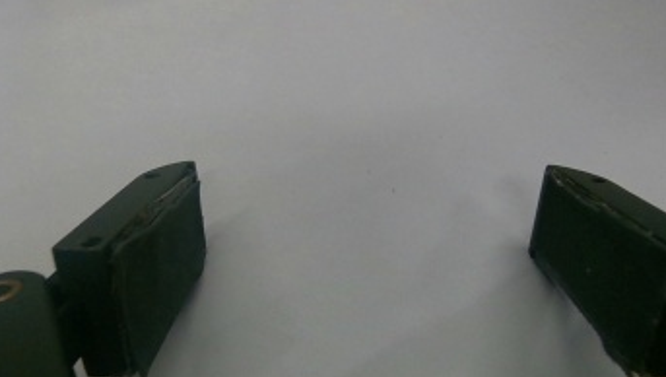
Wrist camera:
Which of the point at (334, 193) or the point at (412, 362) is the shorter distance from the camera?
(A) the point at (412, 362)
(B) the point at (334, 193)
A
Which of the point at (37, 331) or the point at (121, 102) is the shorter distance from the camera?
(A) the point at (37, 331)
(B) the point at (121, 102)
A
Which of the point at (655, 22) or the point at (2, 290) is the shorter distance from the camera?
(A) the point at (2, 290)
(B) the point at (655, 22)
A
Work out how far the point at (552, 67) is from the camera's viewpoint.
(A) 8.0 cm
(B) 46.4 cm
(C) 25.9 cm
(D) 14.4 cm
D
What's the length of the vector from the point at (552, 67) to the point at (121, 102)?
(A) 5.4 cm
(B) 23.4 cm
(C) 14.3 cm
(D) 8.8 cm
C
